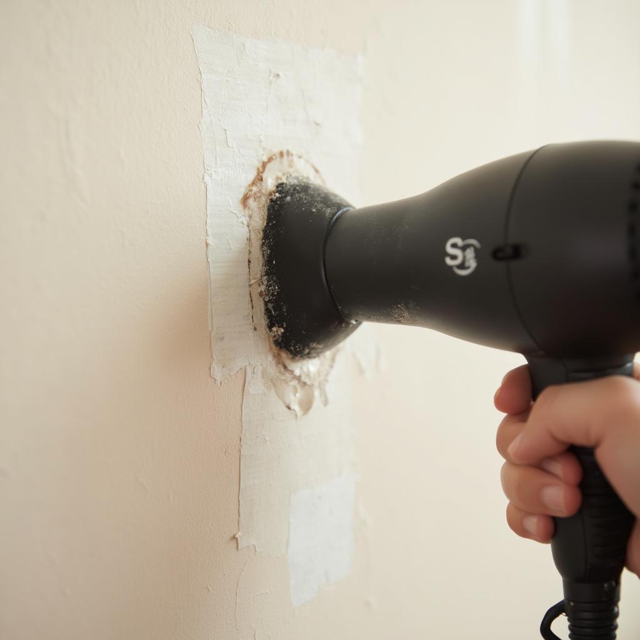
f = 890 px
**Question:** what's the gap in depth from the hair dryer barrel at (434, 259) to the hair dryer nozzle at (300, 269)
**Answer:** ~66 millimetres

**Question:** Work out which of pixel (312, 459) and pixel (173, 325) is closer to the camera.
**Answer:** pixel (173, 325)

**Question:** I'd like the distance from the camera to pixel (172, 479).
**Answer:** ~446 millimetres

